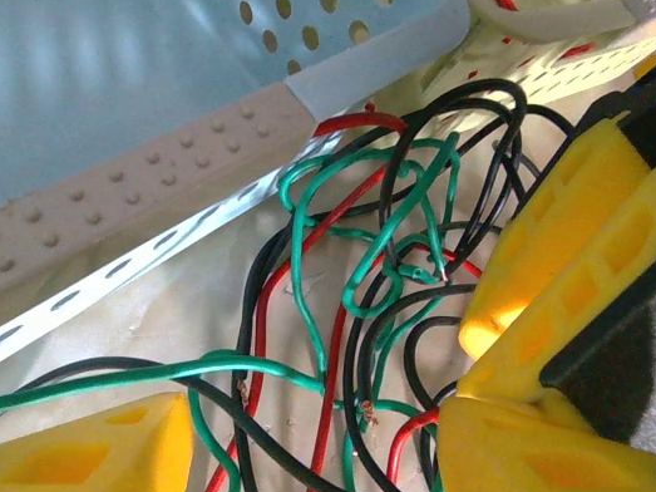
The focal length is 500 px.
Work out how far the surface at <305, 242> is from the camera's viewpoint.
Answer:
16 cm
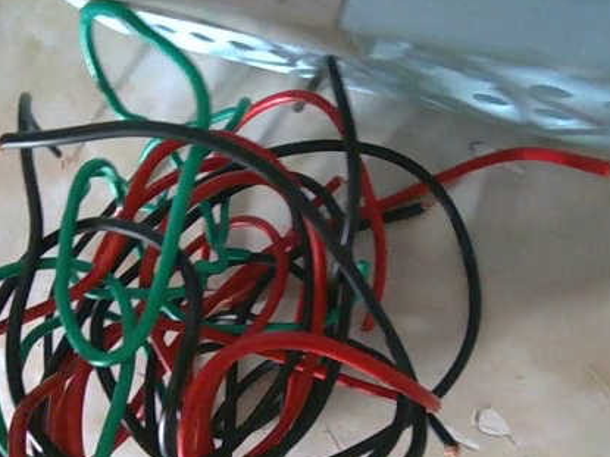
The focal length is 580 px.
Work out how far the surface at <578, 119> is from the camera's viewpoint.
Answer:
13 cm
